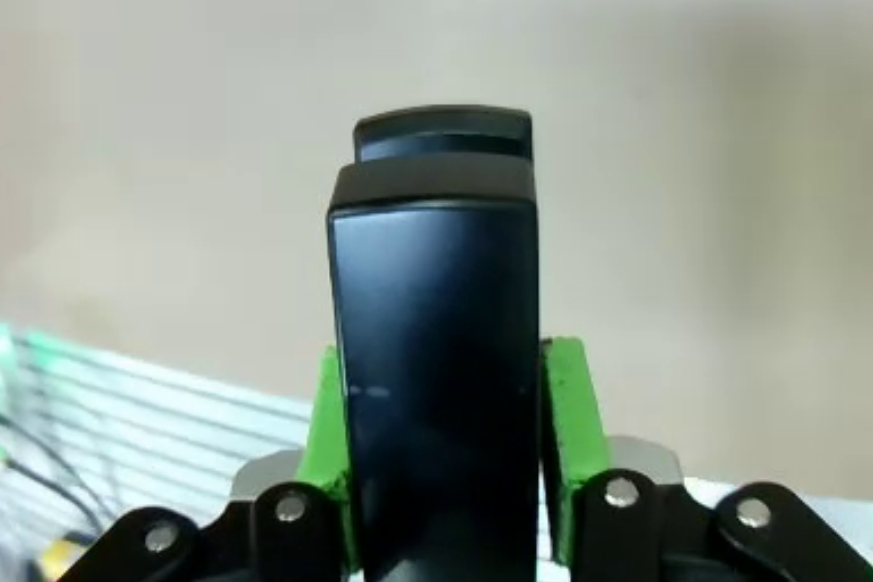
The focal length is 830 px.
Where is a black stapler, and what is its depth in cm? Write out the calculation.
Position in the image: (435, 292)
Endpoints: (343, 406), (536, 394)
Size in pixels = √((536 − 343)² + (406 − 394)²) = 193 px
Actual size ≈ 2.7 cm
Distance from the camera = focal length × actual size ÷ size in pixels = 830 × 2.7 ÷ 193 = 11.6 cm
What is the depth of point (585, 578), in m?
0.09
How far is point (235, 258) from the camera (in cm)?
40.6
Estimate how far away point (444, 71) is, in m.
0.33
